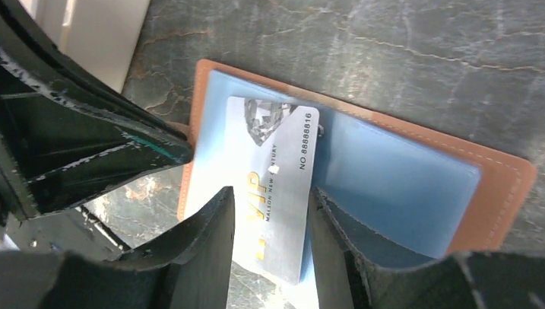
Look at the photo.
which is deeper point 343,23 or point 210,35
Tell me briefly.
Point 210,35 is deeper.
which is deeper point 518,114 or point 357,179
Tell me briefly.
Point 357,179 is deeper.
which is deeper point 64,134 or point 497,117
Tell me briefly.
Point 64,134 is deeper.
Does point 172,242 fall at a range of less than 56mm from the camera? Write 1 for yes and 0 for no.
0
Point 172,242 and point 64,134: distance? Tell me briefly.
Roughly 98mm in a straight line.
